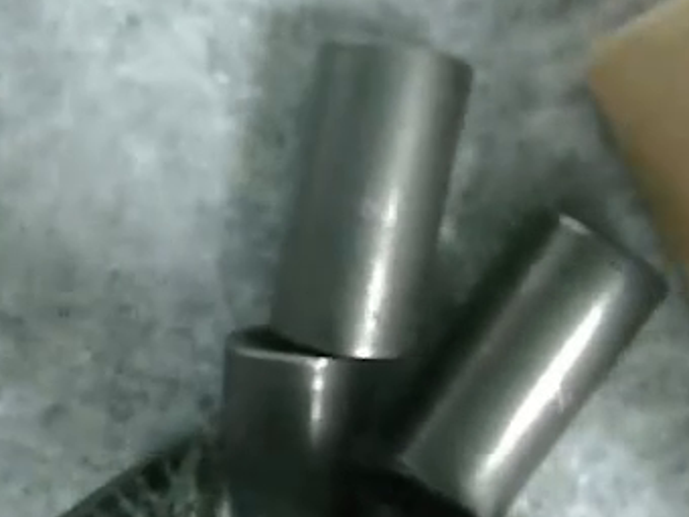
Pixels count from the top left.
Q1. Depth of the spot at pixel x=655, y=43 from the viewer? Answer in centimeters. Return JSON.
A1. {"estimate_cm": 7.3}

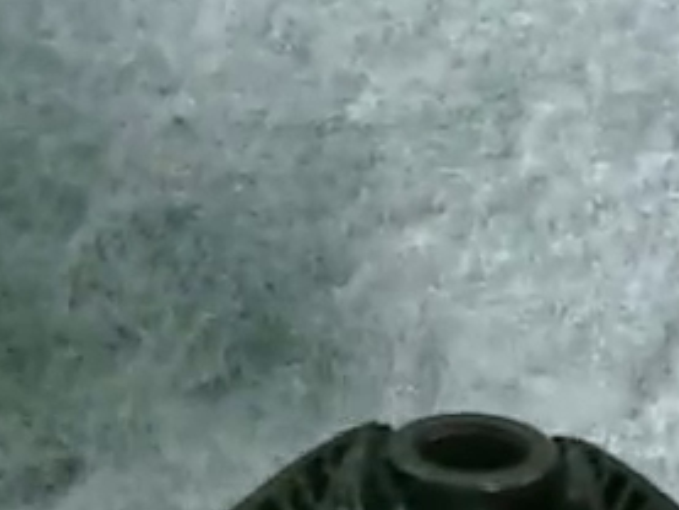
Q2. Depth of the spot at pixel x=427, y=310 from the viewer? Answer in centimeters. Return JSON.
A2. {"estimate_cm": 18.1}

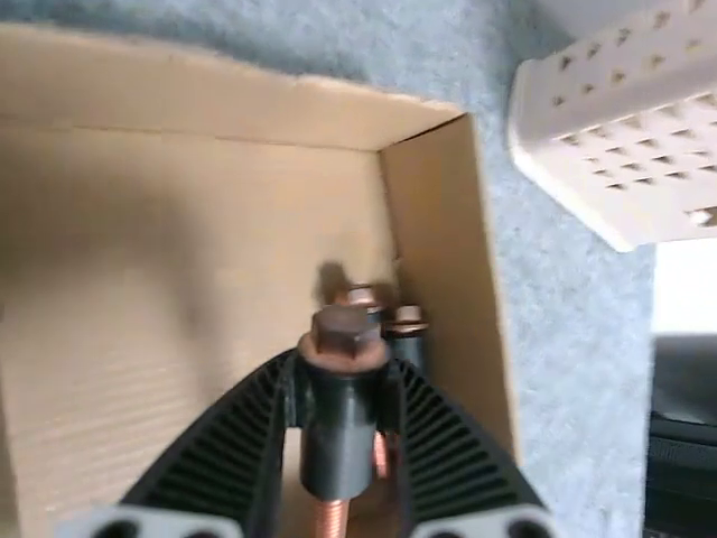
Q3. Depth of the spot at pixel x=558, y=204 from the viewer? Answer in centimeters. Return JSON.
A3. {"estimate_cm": 32.9}

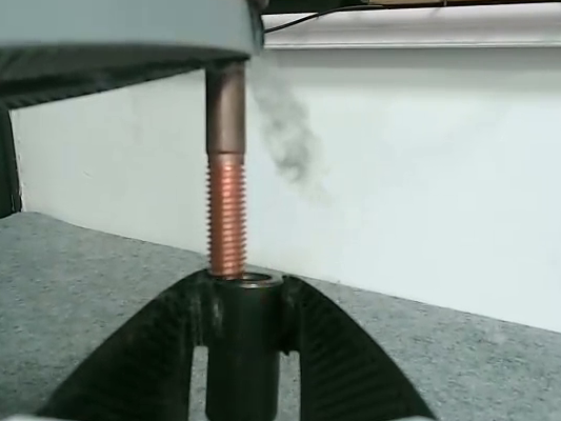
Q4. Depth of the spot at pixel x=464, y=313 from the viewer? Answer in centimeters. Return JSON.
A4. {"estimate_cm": 44.7}

